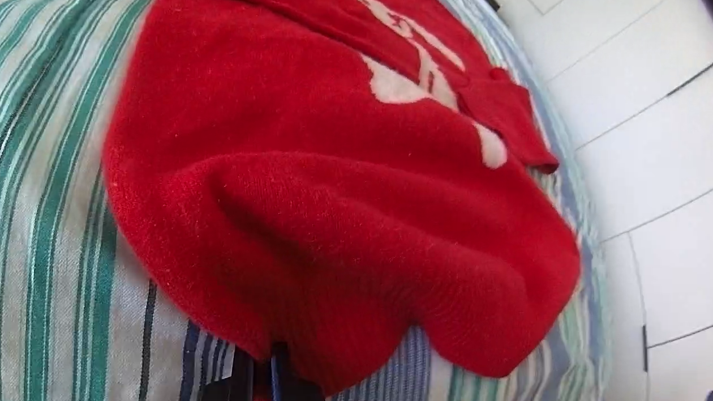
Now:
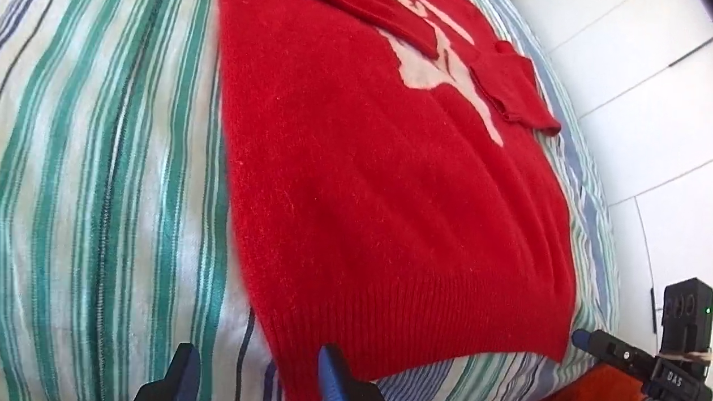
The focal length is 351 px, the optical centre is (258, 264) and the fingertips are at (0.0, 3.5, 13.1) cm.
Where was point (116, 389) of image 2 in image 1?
out of view
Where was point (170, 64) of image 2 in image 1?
[68, 94]
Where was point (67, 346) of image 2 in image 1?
out of view
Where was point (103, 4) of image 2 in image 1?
[14, 24]
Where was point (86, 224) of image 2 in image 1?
out of view
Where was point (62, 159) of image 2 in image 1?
out of view
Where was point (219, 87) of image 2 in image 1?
[112, 114]
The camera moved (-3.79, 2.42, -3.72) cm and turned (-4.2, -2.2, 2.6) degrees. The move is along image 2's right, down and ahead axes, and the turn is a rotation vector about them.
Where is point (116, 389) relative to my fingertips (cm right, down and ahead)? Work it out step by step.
In image 1: out of view, so can't triangulate
Depth ~ 14.2 cm
Right of the camera ~ -6.4 cm
Down from the camera ~ 5.6 cm
From the fingertips = (right, down, depth) - fingertips = (-6.4, 5.6, 14.2) - (0.0, 3.5, 13.1) = (-6.4, 2.1, 1.1) cm
Is that point where the fingertips would close? no
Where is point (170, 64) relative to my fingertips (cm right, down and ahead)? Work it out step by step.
In image 1: (68, 94)
Lens distortion: too large to triangulate
Depth ~ 16.9 cm
Right of the camera ~ -4.9 cm
Down from the camera ~ -11.1 cm
From the fingertips = (right, down, depth) - fingertips = (-4.9, -11.1, 16.9) - (0.0, 3.5, 13.1) = (-4.9, -14.6, 3.8) cm
Is that point where the fingertips would close? no
